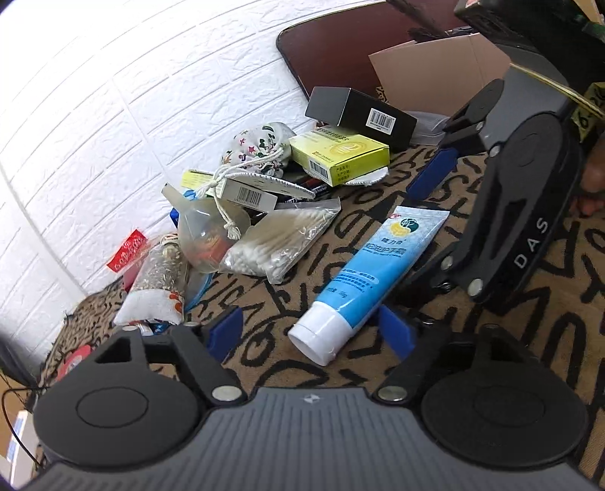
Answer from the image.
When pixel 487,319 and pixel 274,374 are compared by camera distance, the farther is pixel 274,374.
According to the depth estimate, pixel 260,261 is 0.198 m from the camera.
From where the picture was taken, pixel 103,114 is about 0.369 m away.
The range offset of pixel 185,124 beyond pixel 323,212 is 0.223 m.
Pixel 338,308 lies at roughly 0.130 m from the camera.
